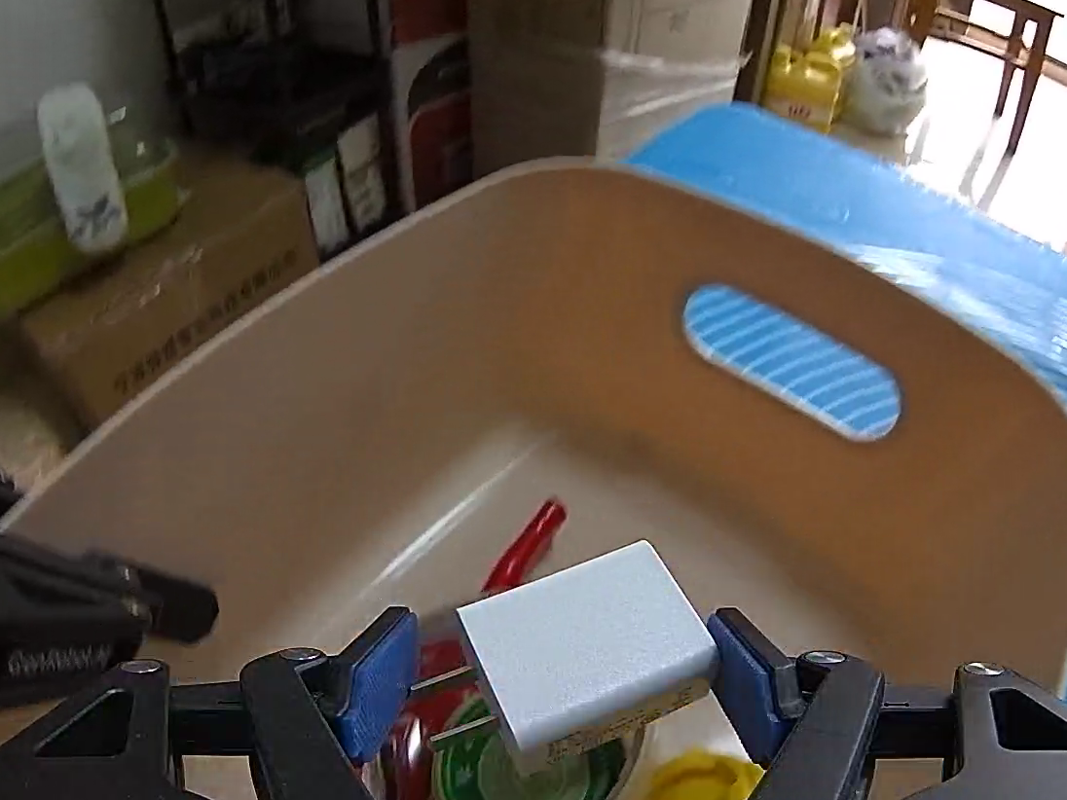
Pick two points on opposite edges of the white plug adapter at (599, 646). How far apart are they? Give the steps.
Actual size ≈ 3.9 cm
Endpoints: (484, 696), (692, 606)
Size in pixels = √((692 - 484)² + (696 - 606)²) = 227 px
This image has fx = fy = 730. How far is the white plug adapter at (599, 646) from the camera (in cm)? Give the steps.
Depth = focal length × actual size / size in pixels = 730 × 3.9 / 227 = 12.5 cm
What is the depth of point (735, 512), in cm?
27.6
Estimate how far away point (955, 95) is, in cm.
175.6
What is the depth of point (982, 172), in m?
1.468
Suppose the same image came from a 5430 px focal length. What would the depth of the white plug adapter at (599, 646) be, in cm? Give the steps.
Depth = focal length × actual size / size in pixels = 5430 × 3.9 / 227 = 93.3 cm
